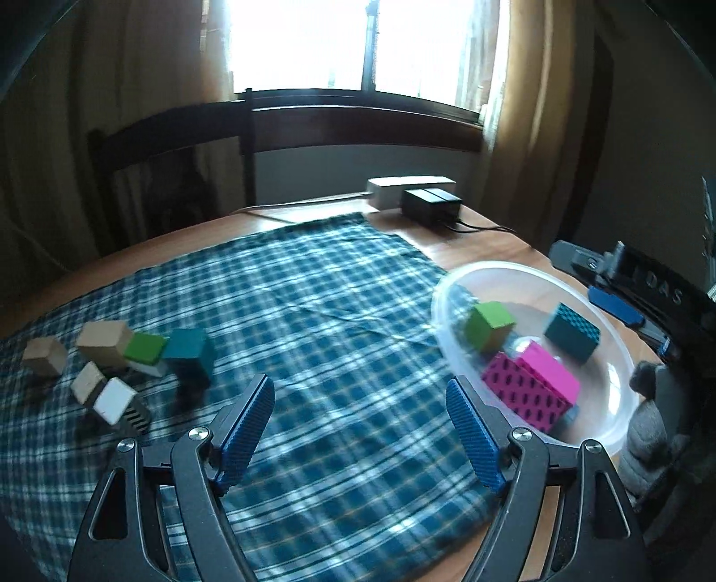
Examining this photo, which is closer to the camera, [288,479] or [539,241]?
[288,479]

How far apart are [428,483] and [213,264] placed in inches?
11.75

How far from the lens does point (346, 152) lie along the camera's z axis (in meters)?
0.679

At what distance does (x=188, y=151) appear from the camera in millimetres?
448

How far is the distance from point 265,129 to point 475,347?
0.648 metres

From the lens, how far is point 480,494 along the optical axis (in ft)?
0.410

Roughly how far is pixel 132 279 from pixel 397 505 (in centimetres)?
35.4

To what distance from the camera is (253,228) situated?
36.2cm

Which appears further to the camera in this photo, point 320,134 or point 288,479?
point 320,134

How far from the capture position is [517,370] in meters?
0.149

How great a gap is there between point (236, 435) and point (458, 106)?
1197 mm

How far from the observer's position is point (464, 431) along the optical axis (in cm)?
9.0

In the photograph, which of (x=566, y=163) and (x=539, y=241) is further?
(x=539, y=241)

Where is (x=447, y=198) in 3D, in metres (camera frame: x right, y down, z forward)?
(0.141, -0.167, 0.397)

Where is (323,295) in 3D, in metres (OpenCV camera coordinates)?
(-0.033, -0.008, 0.257)

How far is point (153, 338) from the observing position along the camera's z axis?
6.86 inches

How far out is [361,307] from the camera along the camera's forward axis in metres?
0.248

